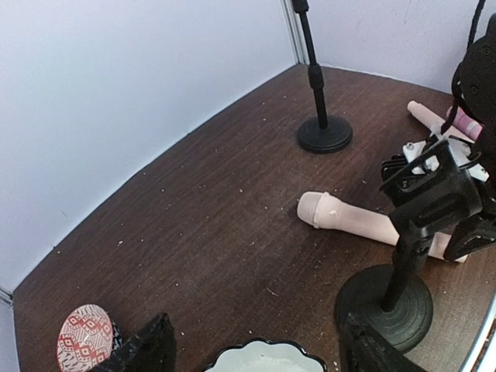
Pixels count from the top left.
Operator: Compute the distance along the gripper's forward axis from the finger tips to the black stand at pixel (322,135).
Robot: about 408 millimetres
Operator: What would it take, sideways and vertically, for the arm to point at the patterned bowl at pixel (90,337)?
Robot: 251 millimetres left, 235 millimetres down
Operator: Gripper-to-white scalloped bowl at pixel (262,356) alignment offset, please.
Robot: 6 millimetres right, 163 millimetres down
Operator: For the black stand at pixel (322,135), what's the left/right correction for the gripper?
Robot: 122 millimetres right
Operator: Estimate how much forward motion is left before the fingertips draw even with the white scalloped bowl at pixel (262,356).
Robot: about 82 millimetres
Operator: 70 millimetres forward along the gripper axis — would that still leave it short of the patterned bowl at pixel (90,337)?
Robot: yes
